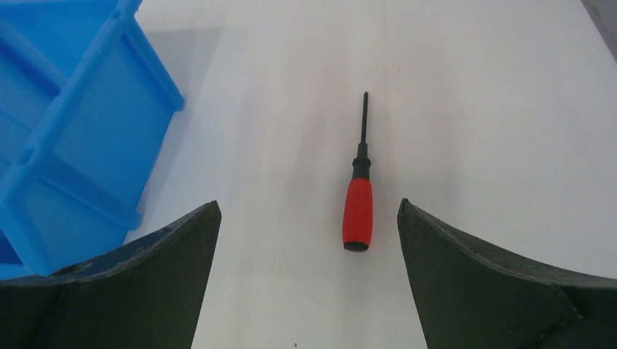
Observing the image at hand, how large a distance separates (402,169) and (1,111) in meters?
0.376

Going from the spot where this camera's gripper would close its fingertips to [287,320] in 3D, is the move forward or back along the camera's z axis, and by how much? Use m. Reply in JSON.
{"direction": "forward", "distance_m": 0.075}

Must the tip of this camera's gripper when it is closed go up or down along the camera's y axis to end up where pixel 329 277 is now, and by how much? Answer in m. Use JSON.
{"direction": "down", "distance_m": 0.061}

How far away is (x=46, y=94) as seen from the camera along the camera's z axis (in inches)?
13.15

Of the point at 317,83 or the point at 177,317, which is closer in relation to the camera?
the point at 177,317

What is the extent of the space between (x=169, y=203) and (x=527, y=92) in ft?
1.168

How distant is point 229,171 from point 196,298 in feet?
0.606

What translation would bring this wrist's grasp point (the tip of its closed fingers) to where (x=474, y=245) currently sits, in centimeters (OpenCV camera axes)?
(5.1, 0.4, -5.6)

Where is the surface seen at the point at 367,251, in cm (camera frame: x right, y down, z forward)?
(4.3, 5.9, 24.3)

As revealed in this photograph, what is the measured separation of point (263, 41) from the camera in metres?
0.388

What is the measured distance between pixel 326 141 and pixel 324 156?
1.8cm

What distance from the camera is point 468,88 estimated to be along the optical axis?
31.3 cm

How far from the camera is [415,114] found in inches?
11.94

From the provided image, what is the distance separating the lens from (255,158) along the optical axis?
29.9 centimetres

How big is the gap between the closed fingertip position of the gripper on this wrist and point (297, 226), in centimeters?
11.3

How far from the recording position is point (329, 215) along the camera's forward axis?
26.1 centimetres

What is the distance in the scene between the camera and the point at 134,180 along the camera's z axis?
281 mm

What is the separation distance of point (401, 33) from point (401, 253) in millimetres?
261

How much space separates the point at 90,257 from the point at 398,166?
10.02 inches

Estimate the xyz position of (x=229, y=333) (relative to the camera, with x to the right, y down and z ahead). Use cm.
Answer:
(-5.9, 11.4, 22.4)

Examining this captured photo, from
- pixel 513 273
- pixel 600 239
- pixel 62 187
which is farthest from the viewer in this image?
pixel 600 239

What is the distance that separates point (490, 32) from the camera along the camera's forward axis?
1.149 ft

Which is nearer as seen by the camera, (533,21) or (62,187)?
(62,187)

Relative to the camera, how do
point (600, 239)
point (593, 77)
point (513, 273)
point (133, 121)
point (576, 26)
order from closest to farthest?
point (513, 273) < point (600, 239) < point (133, 121) < point (593, 77) < point (576, 26)

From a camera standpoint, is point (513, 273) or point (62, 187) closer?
point (513, 273)

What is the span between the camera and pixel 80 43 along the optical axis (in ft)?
1.019

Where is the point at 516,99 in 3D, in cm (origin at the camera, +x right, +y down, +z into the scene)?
(19.7, -7.2, 29.9)
